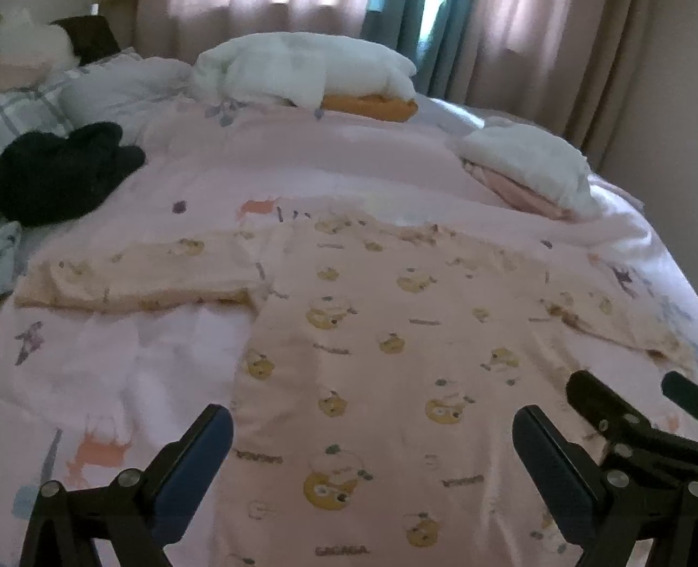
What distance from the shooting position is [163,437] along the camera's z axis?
179 mm

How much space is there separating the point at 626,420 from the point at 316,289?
0.26 m

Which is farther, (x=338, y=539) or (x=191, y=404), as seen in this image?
(x=191, y=404)

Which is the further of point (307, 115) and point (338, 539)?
point (307, 115)

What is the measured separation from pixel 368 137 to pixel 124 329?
1.608ft

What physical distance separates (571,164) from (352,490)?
606mm

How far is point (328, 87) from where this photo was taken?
0.60m

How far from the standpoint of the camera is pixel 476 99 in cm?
107.9

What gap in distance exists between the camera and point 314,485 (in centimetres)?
17.0

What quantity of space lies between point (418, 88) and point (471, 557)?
130.4 cm

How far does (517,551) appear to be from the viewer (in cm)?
13.6

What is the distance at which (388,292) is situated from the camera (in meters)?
0.31

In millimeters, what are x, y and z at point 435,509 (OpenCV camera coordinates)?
(51, 137, 163)

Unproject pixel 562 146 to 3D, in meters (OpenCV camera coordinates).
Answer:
(0.398, -0.274, 0.501)

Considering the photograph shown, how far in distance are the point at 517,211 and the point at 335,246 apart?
336 millimetres

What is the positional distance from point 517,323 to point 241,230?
0.32m

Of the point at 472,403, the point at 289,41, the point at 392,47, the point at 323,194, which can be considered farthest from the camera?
the point at 392,47

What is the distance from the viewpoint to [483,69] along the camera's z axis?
1.00m

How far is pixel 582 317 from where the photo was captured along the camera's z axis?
32.9cm

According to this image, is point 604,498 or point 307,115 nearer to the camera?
point 604,498

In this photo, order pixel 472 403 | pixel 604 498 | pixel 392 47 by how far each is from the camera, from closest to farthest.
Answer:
pixel 604 498, pixel 472 403, pixel 392 47

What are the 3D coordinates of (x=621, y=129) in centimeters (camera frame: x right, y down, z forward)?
(123.9, -76.8, 103.8)

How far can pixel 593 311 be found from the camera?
0.34m
